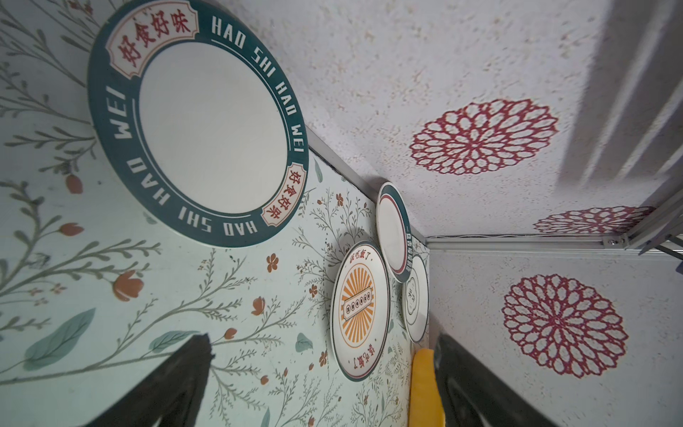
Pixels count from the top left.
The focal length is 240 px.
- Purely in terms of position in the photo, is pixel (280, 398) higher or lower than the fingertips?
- Lower.
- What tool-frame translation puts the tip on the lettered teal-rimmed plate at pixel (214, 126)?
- 8.5 centimetres left; 5.9 centimetres up; 14.6 centimetres forward.
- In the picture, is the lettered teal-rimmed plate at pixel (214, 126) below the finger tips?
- No.
